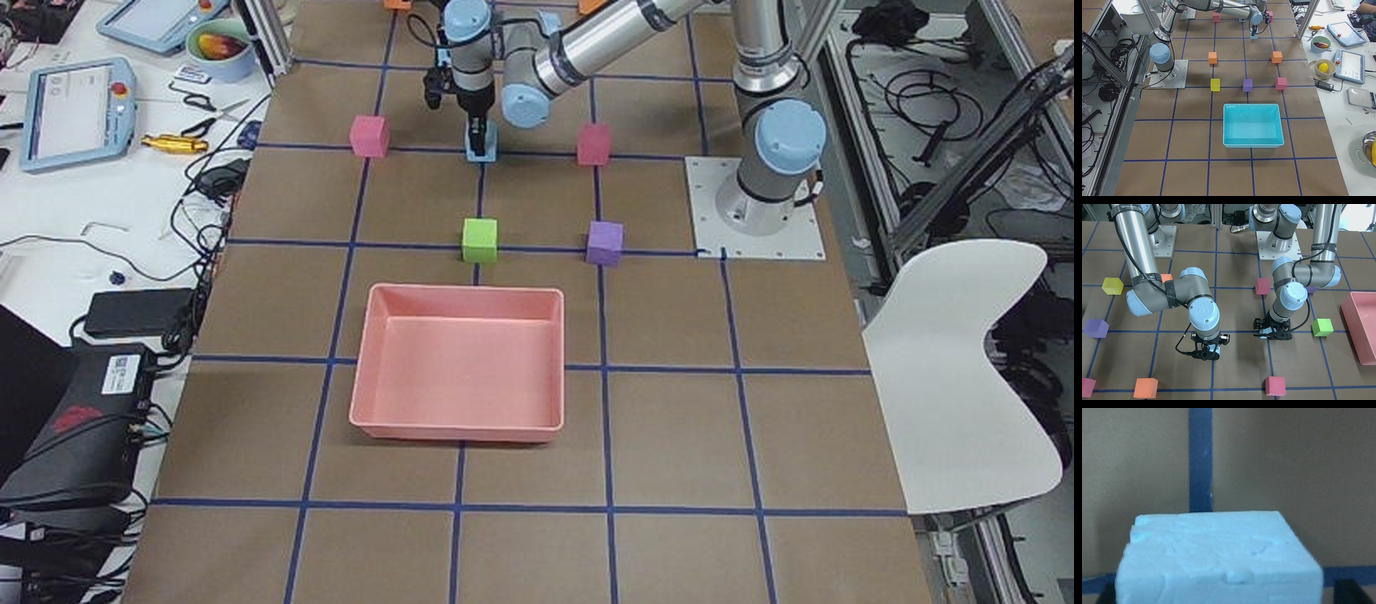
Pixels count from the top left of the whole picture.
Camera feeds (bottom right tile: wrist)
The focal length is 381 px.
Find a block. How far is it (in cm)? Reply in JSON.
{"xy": [1217, 582], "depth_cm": 10.8}
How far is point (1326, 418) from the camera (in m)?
0.161
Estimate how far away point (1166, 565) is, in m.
0.113
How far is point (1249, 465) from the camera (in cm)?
16.3
